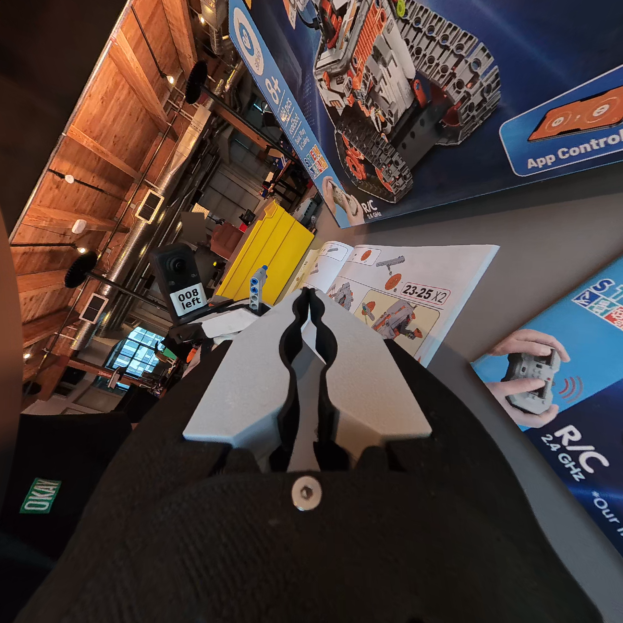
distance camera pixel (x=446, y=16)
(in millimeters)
~108 mm
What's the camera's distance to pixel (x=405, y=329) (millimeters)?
~180 mm
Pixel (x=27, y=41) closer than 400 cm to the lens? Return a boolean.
True
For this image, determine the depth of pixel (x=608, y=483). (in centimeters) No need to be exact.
~8 cm
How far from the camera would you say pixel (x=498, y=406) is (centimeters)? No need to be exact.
~11 cm
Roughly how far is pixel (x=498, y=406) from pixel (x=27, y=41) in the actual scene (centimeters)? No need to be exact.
~366 cm
